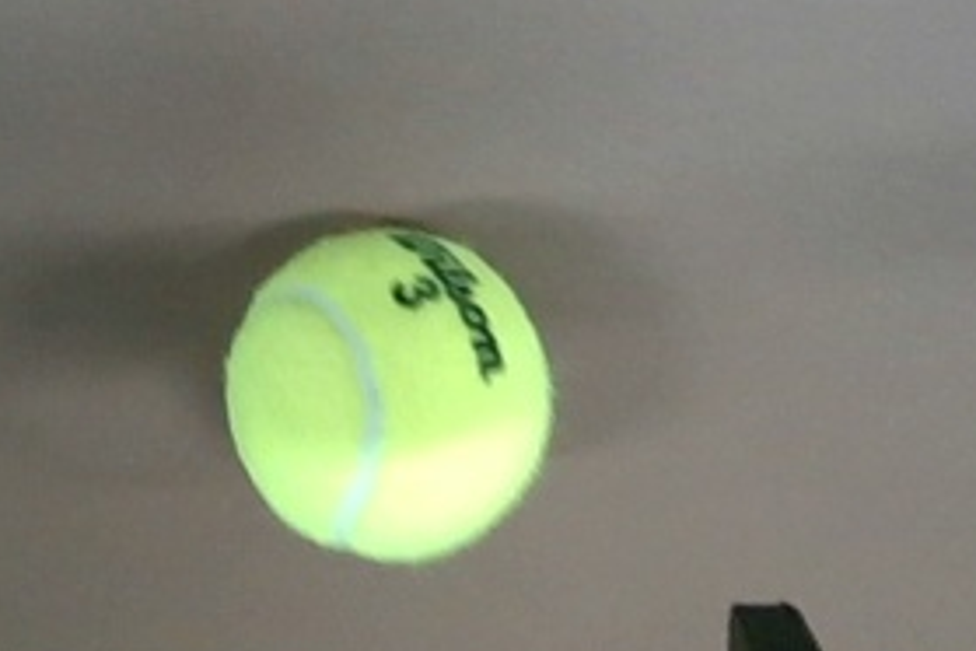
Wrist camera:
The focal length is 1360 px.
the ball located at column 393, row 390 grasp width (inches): 2.5
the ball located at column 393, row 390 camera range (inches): 10.0
